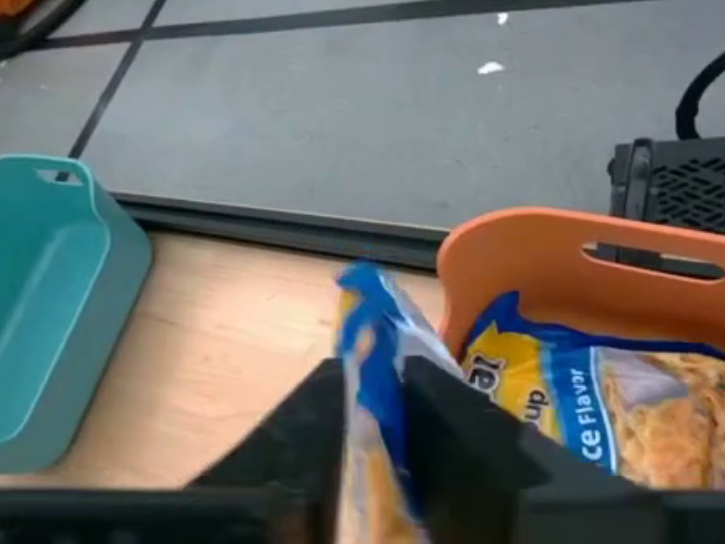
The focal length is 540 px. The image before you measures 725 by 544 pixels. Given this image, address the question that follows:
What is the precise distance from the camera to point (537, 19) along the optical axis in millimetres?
1367

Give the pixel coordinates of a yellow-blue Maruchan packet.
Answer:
[368, 420]

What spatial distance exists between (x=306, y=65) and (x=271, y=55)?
0.158 meters

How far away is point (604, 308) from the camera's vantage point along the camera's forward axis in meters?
0.227

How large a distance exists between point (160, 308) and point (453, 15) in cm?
137.3

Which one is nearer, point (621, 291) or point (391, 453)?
point (391, 453)

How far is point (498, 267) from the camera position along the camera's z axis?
0.699 feet

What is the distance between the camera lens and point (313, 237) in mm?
315

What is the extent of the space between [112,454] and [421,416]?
30.1cm

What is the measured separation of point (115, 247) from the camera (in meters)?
0.320

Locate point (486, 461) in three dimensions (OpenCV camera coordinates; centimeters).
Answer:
(1.5, 2.3, 6.5)

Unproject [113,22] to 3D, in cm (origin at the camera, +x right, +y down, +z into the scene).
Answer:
(-102.2, -102.4, 214.5)

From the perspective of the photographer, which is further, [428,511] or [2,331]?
[2,331]

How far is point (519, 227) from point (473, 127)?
1172 millimetres

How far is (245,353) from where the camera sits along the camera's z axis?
31.7 cm

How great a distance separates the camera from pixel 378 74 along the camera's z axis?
1.487 meters

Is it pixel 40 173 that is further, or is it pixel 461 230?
pixel 40 173

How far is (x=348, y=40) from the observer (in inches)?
62.28
